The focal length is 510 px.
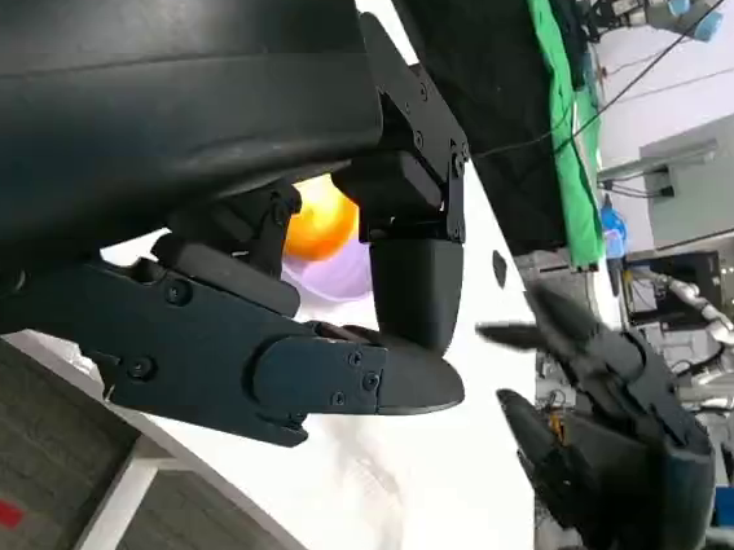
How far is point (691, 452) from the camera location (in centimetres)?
20.2

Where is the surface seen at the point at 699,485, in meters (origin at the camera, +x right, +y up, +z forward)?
(0.137, -0.088, 0.201)

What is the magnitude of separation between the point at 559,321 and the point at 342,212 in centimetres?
17.3

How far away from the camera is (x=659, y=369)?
0.222 m

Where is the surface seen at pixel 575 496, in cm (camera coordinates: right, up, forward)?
(10.0, -10.7, 23.7)

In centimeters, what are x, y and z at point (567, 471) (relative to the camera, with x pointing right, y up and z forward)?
(9.7, -9.6, 24.0)

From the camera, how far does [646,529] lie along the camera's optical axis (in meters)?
0.209

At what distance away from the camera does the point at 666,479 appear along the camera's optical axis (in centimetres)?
19.8

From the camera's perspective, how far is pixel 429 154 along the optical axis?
12.2 cm

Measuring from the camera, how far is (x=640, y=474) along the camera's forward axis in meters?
0.211

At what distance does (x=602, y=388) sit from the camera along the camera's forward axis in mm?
217

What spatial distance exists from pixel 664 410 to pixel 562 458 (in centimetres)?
5.5

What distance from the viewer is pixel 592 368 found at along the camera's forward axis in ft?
0.696

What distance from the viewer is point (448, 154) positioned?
133 millimetres
